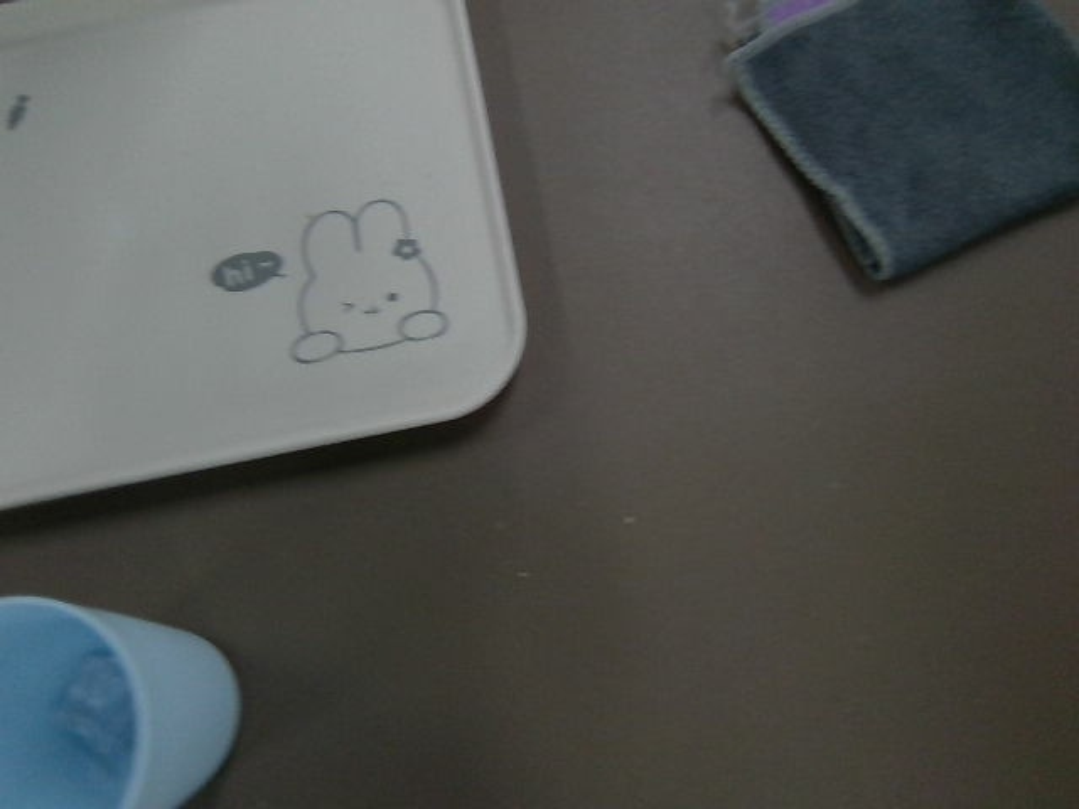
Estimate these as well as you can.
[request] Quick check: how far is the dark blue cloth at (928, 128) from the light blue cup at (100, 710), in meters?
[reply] ~0.369 m
